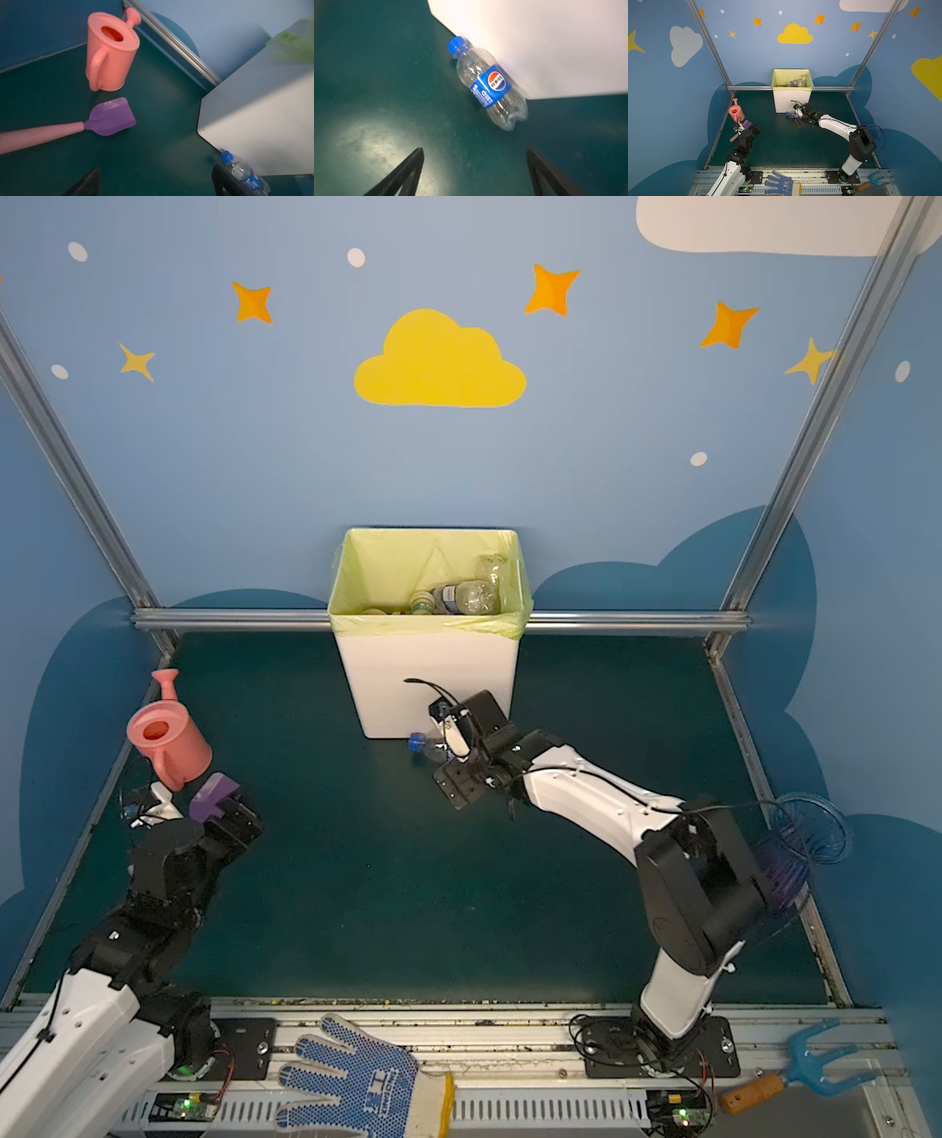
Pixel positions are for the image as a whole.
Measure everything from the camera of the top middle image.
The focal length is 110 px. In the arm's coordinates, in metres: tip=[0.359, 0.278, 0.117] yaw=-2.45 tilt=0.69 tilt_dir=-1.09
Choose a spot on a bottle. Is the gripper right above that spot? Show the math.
Bottle: pixel (489, 85)
Where the gripper would land: (460, 134)
Offset right in the image ≈ 0.035 m
Offset up in the image ≈ 0.069 m
Image right, in the arm's axes = (cos(yaw), sin(yaw)) = (cos(-2.45), sin(-2.45)) = (-0.770, -0.638)
Image up, in the arm's axes = (-sin(yaw), cos(yaw)) = (0.638, -0.770)
Move = offset right × image right + offset up × image up = 0.035 × (-0.770, -0.638) + 0.069 × (0.638, -0.770) = (0.017, -0.075) m
Goal = tip + move = (0.359, 0.278) + (0.017, -0.075) = (0.376, 0.203) m
Length of the move = √(0.017² + (-0.075)²) = 0.077 m
Lined up (within 0.02 m)? 0.077 ≥ 0.02, so no
